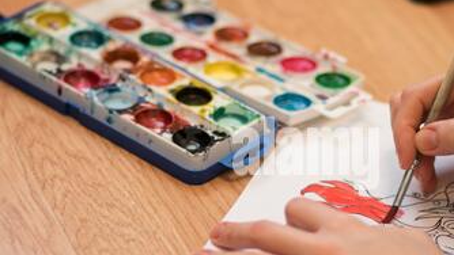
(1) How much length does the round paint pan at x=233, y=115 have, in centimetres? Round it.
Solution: 3 cm
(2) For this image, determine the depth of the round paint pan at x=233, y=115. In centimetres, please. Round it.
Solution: 78 cm
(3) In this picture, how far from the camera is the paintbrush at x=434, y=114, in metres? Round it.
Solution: 0.75 m
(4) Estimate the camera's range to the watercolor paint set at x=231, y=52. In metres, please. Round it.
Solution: 0.85 m
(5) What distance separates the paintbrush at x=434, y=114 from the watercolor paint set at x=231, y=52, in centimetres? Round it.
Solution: 16 cm
